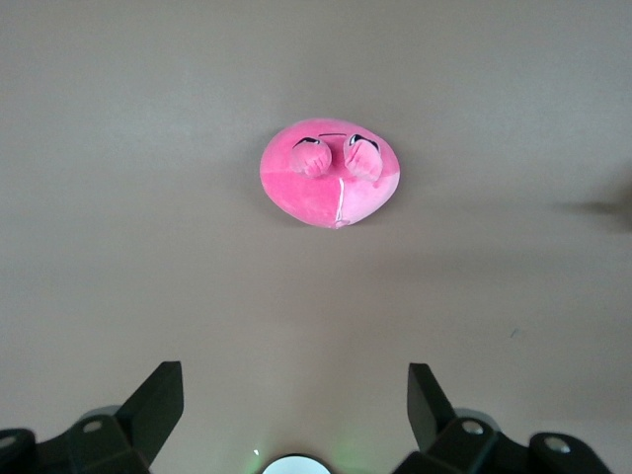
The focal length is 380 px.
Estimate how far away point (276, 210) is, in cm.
62.4
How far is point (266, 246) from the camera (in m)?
0.637
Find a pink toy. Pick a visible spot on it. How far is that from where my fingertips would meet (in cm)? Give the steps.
Where the fingertips would meet: at (295, 385), depth ≈ 16.4 cm
Pink toy: at (330, 186), depth ≈ 47.9 cm
Ahead = object depth − fingertip depth = 47.9 − 16.4 = 31.5 cm
Right of the fingertips ≈ 2.4 cm
Down from the fingertips ≈ -13.1 cm
Straight-line distance = √(ahead² + right² + down²) = √(31.5² + 2.4² + (-13.1)²) = 34.2 cm
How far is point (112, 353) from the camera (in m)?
0.687
